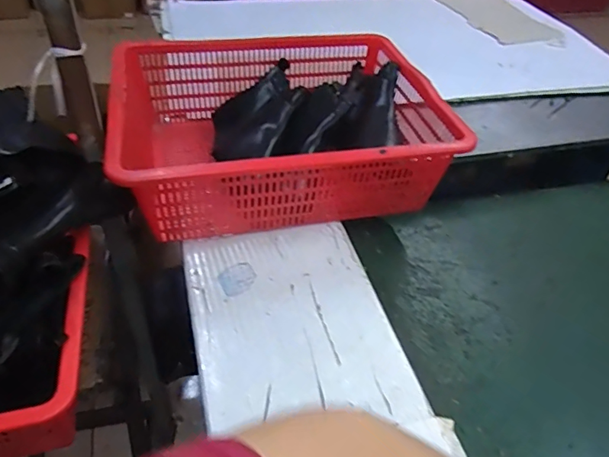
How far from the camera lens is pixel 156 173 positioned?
1.796 feet

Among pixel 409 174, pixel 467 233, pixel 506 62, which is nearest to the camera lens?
pixel 409 174

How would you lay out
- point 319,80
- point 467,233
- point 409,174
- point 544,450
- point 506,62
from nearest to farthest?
point 544,450 → point 409,174 → point 467,233 → point 319,80 → point 506,62

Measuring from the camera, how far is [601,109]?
104.4 cm

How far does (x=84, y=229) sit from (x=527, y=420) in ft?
1.87

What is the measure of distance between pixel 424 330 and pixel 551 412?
0.564 feet

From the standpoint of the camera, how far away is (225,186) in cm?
58.9

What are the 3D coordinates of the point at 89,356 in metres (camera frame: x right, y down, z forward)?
(-0.287, 0.170, 0.630)

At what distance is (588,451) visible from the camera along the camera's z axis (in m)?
0.53

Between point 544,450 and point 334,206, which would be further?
point 334,206

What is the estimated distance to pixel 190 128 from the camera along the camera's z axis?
868 millimetres

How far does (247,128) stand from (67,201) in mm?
328

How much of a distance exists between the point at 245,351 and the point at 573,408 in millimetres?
397

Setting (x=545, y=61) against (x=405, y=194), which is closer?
(x=405, y=194)

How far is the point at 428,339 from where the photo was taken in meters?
0.62

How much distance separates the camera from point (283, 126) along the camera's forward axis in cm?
76.6

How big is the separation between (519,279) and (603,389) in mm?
183

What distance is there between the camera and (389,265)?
2.321ft

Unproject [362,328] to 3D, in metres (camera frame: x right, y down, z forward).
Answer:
(0.070, 0.121, 0.573)

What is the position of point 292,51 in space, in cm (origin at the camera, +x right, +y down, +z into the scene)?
(-2.1, -31.8, 85.0)

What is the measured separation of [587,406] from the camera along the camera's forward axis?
0.57 meters

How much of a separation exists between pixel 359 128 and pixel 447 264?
26.0cm

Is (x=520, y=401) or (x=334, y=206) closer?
(x=520, y=401)
